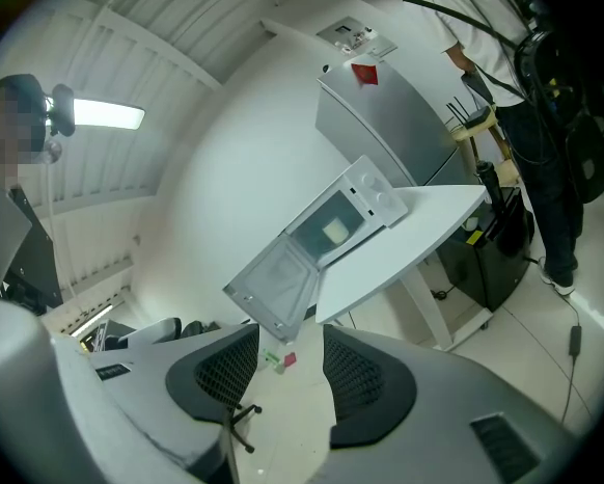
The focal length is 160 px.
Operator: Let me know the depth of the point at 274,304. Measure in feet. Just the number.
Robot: 1.4
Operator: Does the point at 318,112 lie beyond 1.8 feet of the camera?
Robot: yep
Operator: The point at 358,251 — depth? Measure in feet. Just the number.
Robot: 2.0
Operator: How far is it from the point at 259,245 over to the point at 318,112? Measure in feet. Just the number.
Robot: 4.6
